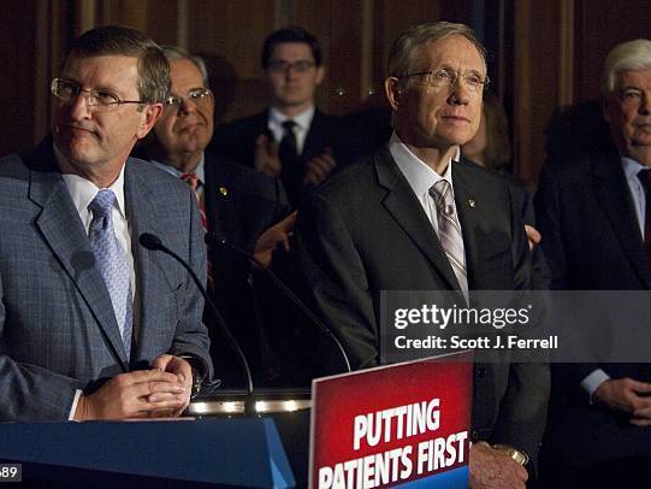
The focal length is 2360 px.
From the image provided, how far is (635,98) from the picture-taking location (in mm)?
7592

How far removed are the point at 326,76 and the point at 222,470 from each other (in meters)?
5.61

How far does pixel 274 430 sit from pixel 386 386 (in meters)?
0.27

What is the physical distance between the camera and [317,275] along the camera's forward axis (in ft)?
17.5

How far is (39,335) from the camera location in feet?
14.3

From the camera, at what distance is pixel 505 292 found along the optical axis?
18.8 ft

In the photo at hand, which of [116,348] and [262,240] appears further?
[262,240]

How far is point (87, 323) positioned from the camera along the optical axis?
4.45m

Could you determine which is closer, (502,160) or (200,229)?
(200,229)

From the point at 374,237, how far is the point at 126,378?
4.63ft

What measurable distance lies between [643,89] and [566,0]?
4.63ft

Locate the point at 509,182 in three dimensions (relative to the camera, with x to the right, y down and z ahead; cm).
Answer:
(54, -18, 692)

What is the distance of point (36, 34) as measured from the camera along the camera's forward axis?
8.40 meters

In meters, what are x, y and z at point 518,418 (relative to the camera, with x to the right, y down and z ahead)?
(0.46, 0.42, 5.66)

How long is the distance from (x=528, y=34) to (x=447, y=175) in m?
3.23

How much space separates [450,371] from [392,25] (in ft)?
17.4

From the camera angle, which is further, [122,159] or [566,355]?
[566,355]

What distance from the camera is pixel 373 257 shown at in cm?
543

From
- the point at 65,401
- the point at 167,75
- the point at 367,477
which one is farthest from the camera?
the point at 167,75

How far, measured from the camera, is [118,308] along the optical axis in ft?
15.2

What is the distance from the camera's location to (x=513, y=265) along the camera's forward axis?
586 centimetres

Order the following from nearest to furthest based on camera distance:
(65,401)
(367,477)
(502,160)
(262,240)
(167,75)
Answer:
(367,477), (65,401), (167,75), (262,240), (502,160)

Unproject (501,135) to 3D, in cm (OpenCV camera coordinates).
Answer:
(60, -37, 799)
